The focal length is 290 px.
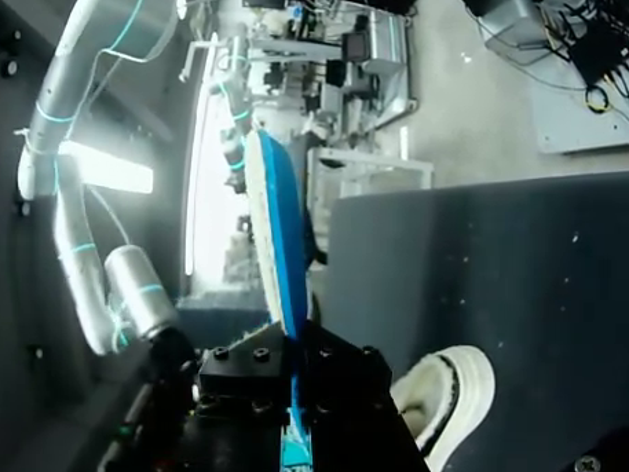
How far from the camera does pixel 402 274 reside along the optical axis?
394 mm

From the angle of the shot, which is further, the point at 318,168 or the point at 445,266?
the point at 318,168

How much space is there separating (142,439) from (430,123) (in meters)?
4.042

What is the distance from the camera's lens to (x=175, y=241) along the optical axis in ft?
16.179

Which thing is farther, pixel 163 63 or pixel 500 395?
pixel 163 63

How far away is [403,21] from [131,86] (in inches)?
134.37

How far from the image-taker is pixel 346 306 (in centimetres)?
62.8

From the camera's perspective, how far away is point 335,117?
3.216m

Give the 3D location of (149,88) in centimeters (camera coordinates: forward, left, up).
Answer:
(353.2, 252.2, 226.2)

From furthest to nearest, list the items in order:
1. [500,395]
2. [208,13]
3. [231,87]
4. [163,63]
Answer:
[208,13]
[163,63]
[231,87]
[500,395]

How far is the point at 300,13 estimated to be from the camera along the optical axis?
1797mm

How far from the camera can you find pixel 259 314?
1.910 m

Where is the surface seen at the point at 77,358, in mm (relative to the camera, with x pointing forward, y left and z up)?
(2335, 2724, -1500)

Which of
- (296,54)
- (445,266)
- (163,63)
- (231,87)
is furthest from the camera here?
(163,63)

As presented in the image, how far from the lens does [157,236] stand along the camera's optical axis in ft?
15.548

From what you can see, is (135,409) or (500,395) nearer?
(500,395)

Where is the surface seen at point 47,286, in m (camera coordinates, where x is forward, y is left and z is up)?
(1.930, 2.613, -0.556)

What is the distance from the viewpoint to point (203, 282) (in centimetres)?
528.6

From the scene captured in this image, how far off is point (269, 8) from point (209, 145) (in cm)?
326.9

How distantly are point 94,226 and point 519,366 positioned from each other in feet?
13.128

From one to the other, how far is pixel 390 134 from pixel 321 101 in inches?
53.70

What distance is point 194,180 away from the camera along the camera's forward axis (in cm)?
483.3

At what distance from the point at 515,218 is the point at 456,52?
148.2 cm
